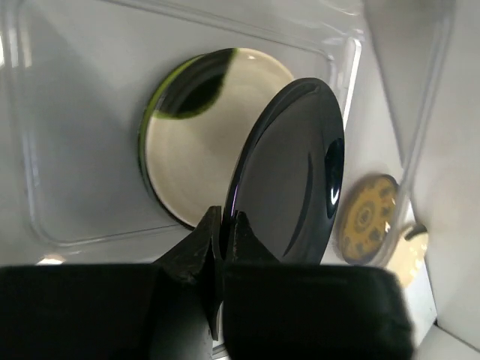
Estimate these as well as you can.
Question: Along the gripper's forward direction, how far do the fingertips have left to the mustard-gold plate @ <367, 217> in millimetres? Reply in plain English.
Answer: About 174 mm, forward only.

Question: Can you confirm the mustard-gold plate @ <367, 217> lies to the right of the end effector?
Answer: yes

